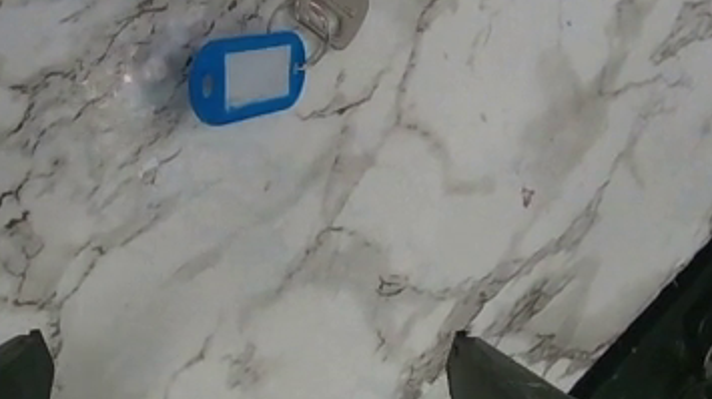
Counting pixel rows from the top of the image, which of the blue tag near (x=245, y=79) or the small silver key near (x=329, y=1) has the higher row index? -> the blue tag
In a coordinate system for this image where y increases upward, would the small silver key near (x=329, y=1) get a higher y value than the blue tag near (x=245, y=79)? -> yes
